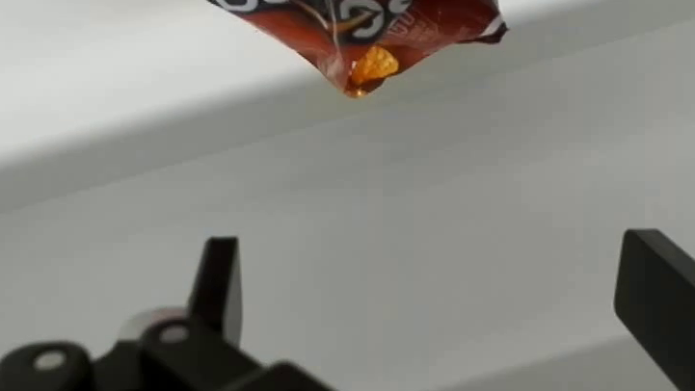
Q1. Tell me the distance from the camera to the spot at pixel [674, 192].
(A) 23.4 centimetres (B) 32.8 centimetres (C) 46.0 centimetres (D) 16.7 centimetres
A1. (C) 46.0 centimetres

Q2. Where along the depth axis is the spot at pixel [17, 37], counting from the camera?
(A) 46.5 centimetres (B) 30.2 centimetres
A2. (B) 30.2 centimetres

Q3. Checking: how far is the spot at pixel [308, 216] from the spot at pixel [17, 37]?
(A) 21.1 centimetres (B) 36.6 centimetres
A3. (A) 21.1 centimetres

